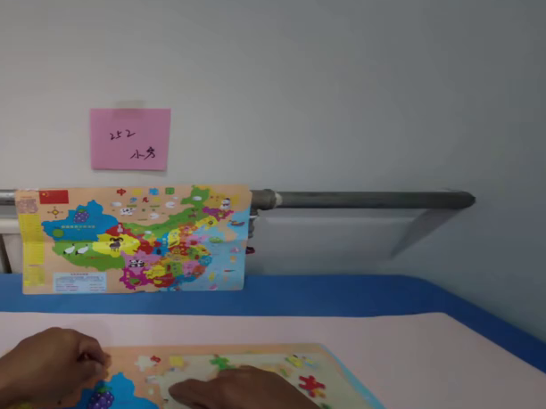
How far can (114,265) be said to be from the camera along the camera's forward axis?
0.458 meters

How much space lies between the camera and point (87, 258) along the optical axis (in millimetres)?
435

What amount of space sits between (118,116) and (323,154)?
1681 mm

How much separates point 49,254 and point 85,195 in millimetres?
167

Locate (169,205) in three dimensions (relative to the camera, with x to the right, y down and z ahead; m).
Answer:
(-0.161, 0.000, 0.497)

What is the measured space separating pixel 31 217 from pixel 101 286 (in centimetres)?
22.0

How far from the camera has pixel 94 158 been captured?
45.8 cm

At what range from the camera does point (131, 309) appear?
1.532 ft

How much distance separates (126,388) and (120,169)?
0.453 m

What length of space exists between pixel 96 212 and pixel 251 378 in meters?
0.367

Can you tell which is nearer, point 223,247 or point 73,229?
point 73,229

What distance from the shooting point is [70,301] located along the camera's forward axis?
1.374ft

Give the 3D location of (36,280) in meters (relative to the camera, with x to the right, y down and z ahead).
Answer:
(-0.394, 0.190, 0.393)

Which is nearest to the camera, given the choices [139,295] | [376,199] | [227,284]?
[139,295]

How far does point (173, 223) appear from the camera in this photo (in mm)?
507

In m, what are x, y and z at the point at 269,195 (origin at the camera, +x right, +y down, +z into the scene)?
(-0.004, -0.022, 0.581)

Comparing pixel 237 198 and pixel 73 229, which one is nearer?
pixel 73 229

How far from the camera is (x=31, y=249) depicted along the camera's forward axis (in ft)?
1.283

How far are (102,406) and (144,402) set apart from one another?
49mm

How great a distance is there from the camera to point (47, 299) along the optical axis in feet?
1.311

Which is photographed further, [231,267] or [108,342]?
[231,267]

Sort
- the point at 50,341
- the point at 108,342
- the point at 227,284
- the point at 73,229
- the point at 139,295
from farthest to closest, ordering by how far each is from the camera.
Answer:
the point at 227,284 > the point at 139,295 > the point at 73,229 > the point at 108,342 > the point at 50,341

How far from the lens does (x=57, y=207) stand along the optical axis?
15.79 inches
